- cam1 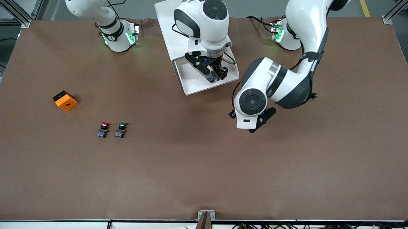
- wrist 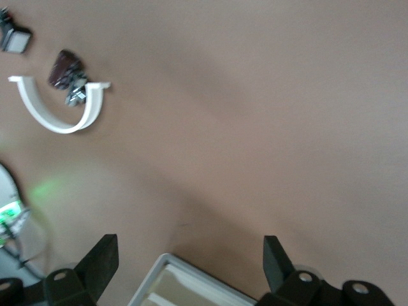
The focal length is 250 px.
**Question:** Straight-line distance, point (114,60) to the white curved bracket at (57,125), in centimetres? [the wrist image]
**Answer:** That's roughly 17.5 centimeters.

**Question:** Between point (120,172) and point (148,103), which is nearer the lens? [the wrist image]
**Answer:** It looks like point (148,103) is nearer.

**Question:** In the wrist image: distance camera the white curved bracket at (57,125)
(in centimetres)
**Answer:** That's 44.5 centimeters.

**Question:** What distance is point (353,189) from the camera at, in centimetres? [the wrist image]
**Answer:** I'd estimate 32.5 centimeters.

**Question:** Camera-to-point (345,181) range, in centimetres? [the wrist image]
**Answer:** That's 32.4 centimeters.

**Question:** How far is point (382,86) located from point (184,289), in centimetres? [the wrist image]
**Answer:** About 45.4 centimeters, straight-line.

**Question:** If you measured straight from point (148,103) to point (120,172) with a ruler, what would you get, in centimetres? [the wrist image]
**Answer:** Somewhere around 14.7 centimeters.

